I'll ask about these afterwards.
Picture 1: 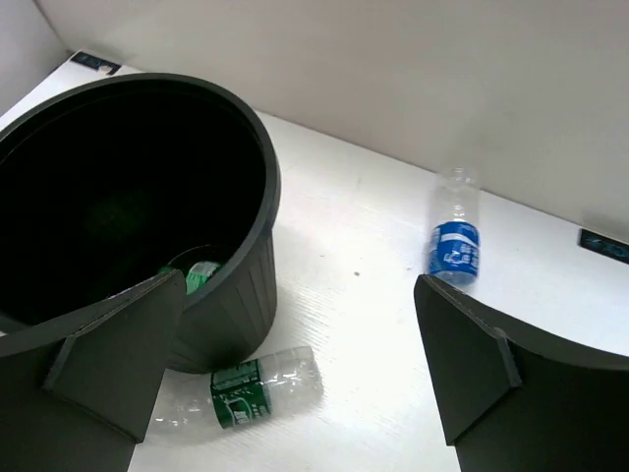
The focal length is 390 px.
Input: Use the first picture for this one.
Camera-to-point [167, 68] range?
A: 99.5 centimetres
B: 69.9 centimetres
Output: B
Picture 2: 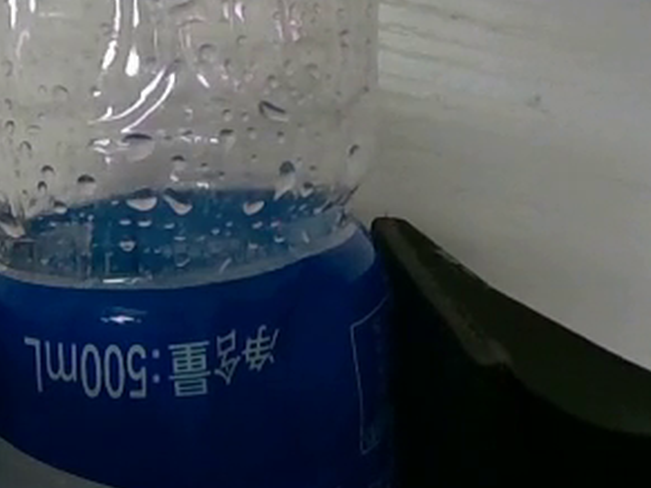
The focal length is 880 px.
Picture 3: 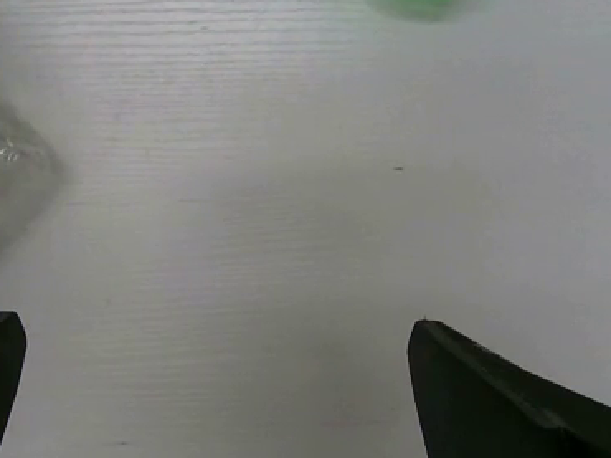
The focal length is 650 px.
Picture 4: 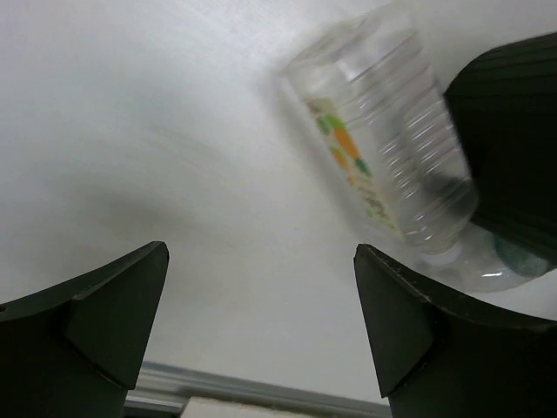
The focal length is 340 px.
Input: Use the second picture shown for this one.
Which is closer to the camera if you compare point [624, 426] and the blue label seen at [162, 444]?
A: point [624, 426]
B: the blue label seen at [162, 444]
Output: A
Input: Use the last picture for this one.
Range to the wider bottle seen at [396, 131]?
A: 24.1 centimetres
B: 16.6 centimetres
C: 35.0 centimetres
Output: A
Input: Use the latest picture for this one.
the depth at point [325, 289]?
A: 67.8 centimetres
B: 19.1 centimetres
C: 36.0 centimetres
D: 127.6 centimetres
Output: C
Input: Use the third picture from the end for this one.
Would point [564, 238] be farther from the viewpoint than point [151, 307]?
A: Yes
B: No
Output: A
